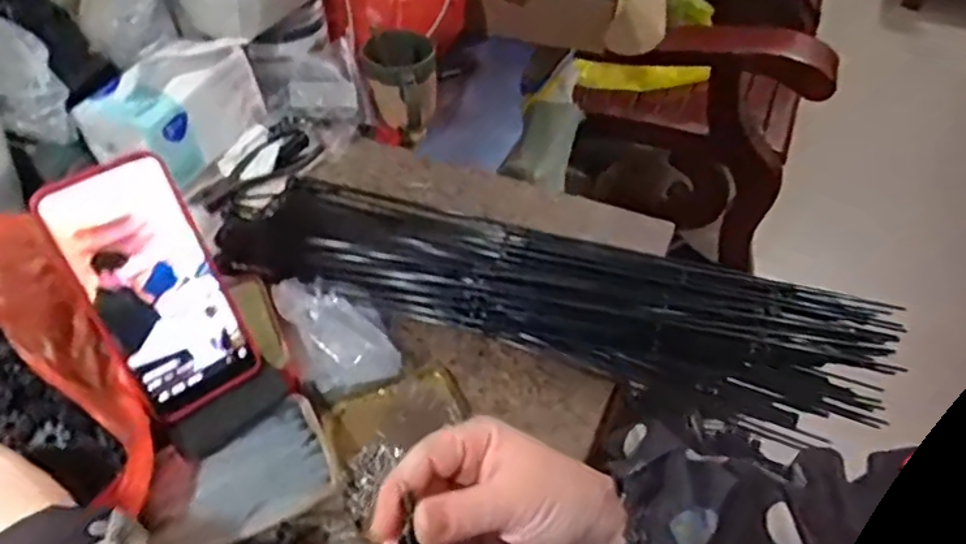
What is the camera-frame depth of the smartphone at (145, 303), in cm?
46.6
